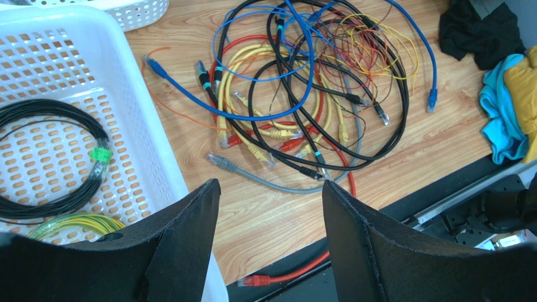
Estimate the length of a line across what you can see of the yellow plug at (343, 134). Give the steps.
Actual span ≈ 3.5 cm
Edge pixels: (342, 123), (344, 146)
Span in the image = sqrt((344 - 342)^2 + (146 - 123)^2) = 23 px
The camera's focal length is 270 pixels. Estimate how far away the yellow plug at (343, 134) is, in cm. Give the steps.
Distance = focal length * actual span / span in the image = 270 * 3.5 / 23 = 41.1 cm
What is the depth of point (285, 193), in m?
0.391
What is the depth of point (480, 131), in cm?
51.8
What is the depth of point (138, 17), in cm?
35.1
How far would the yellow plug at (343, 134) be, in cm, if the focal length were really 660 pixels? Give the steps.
Distance = focal length * actual span / span in the image = 660 * 3.5 / 23 = 100.4 cm
